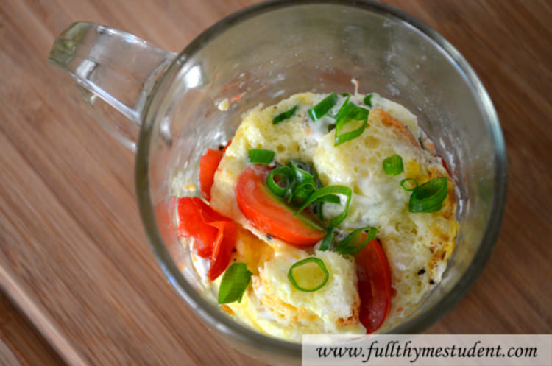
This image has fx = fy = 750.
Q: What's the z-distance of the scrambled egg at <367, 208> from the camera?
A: Around 20 cm
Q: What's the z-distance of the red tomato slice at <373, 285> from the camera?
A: Around 19 cm
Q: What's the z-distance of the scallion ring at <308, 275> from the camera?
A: Around 19 cm
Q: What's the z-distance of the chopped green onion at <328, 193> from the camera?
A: Around 20 cm
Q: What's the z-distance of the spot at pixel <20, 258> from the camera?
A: Around 23 cm
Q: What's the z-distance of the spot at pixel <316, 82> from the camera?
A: Around 23 cm
